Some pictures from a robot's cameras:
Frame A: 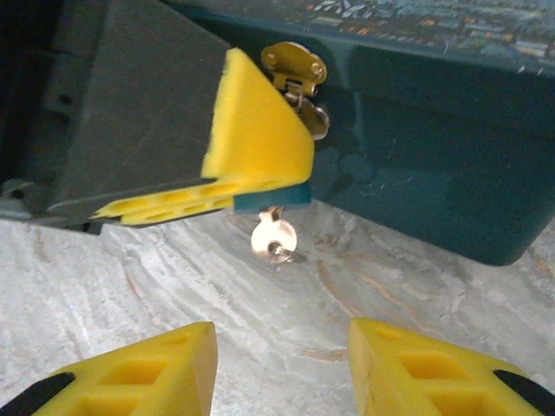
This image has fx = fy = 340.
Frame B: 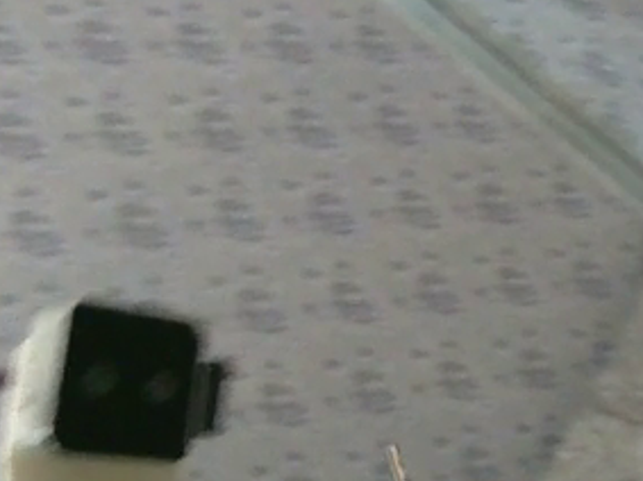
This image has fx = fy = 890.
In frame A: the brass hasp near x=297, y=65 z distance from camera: 10cm
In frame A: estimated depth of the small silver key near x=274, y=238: 12cm
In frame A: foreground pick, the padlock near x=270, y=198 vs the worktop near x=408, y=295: the padlock
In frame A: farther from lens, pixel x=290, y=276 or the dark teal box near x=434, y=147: pixel x=290, y=276
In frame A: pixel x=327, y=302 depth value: 19cm
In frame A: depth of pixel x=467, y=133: 9cm
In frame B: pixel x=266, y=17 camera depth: 89cm
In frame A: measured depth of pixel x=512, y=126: 8cm
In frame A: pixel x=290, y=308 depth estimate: 19cm
